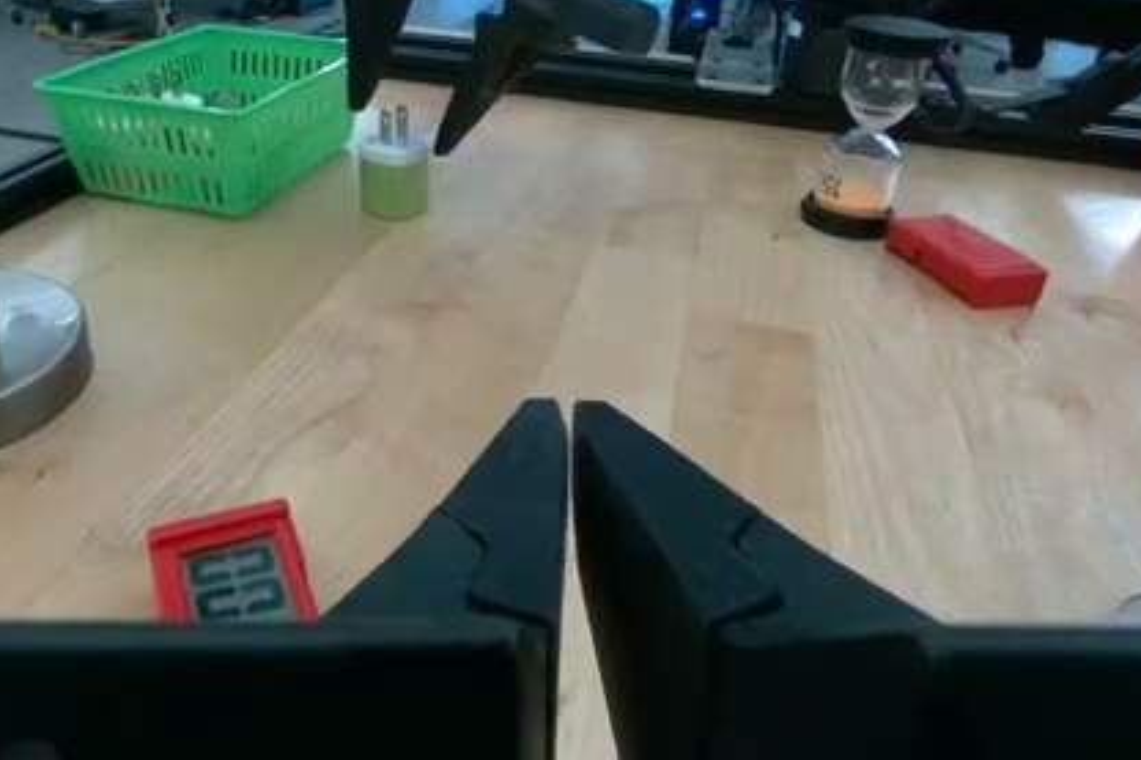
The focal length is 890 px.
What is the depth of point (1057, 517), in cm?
25.5
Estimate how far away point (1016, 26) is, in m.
0.847
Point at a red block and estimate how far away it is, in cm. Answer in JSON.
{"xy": [955, 253], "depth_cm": 37.8}
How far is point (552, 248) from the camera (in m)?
0.404
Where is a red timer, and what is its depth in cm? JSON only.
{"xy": [226, 555], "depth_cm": 21.2}
